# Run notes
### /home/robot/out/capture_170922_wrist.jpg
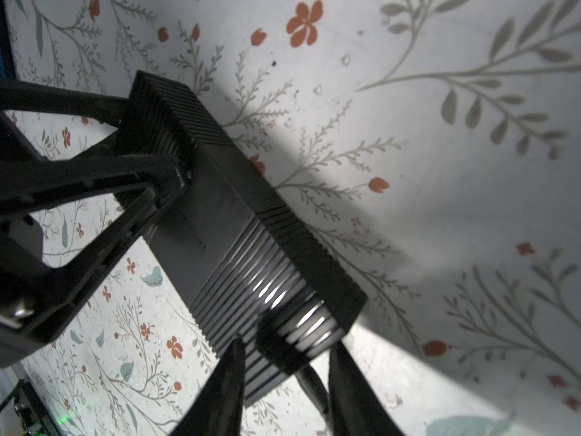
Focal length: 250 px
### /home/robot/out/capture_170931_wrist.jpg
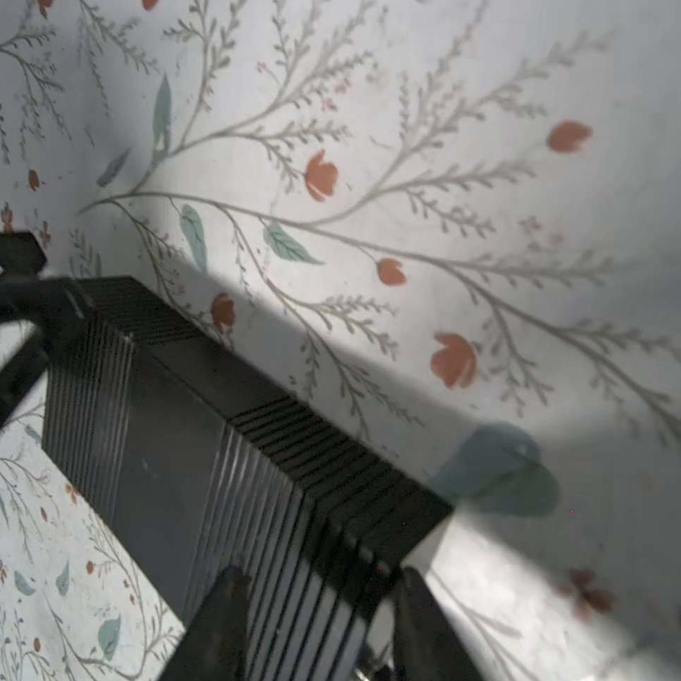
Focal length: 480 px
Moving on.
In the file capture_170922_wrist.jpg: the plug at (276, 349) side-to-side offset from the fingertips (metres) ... 0.003 to the left
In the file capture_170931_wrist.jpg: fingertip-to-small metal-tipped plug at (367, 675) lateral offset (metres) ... 0.008 to the right
